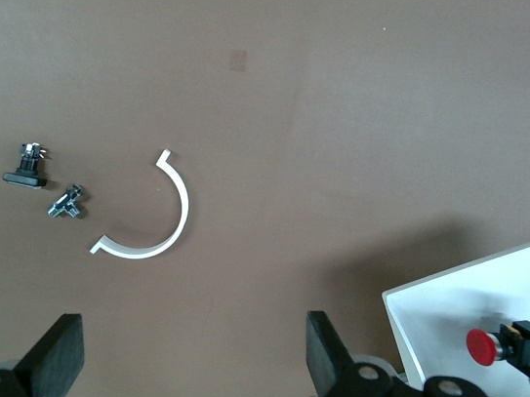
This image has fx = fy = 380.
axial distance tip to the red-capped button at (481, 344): 244 mm
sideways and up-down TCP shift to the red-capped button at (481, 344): 302 mm to the right / 147 mm down
